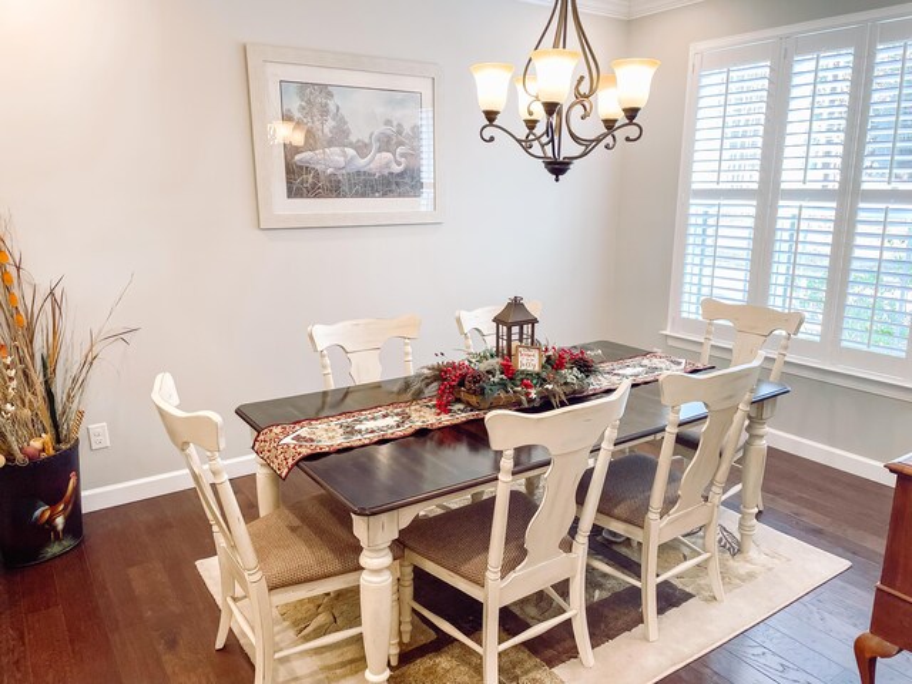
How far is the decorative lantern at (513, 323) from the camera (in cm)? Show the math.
Edges: (511, 297), (511, 358)
Physical size: about 22.3 cm
Size in the image = 358 - 297 = 61 px
Focal length: about 670 px
Depth = focal length * physical size / size in the image = 670 * 22.3 / 61 = 244.9 cm
